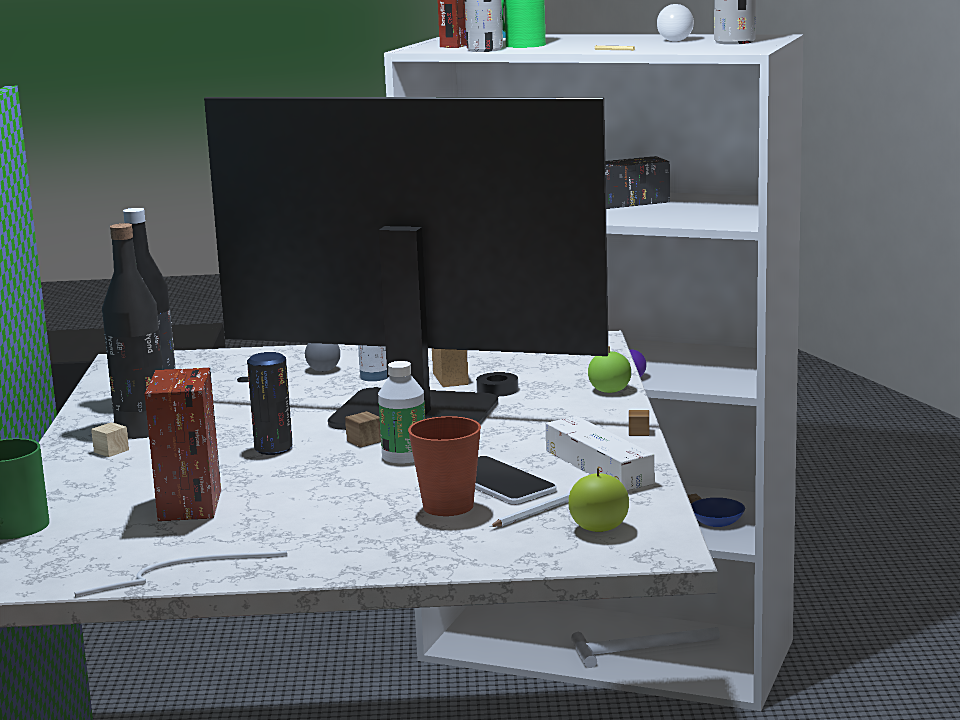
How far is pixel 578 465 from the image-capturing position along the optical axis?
2.18 m

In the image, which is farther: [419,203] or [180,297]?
[180,297]

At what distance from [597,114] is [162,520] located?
30.55 inches

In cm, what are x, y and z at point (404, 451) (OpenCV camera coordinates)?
(-10.1, 12.2, 222.0)

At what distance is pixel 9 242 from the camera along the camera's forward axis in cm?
257.2

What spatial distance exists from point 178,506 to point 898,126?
125.99 inches

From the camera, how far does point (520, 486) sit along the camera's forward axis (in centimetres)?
210.5

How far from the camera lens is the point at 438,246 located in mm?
2330

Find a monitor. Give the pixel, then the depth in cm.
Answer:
(413,228), 232.0 cm

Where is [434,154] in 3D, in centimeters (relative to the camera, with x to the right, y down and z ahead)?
(-6.3, -28.3, 229.2)

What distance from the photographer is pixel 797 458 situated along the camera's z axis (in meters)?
4.41

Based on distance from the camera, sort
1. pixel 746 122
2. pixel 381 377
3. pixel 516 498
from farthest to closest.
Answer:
1. pixel 746 122
2. pixel 381 377
3. pixel 516 498

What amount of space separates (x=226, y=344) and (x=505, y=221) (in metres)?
3.50

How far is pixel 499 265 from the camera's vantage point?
7.589ft

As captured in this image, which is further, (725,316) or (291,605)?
(725,316)

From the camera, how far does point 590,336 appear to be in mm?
2307

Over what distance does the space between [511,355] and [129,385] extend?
64.5 centimetres

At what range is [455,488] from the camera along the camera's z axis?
2.03 metres
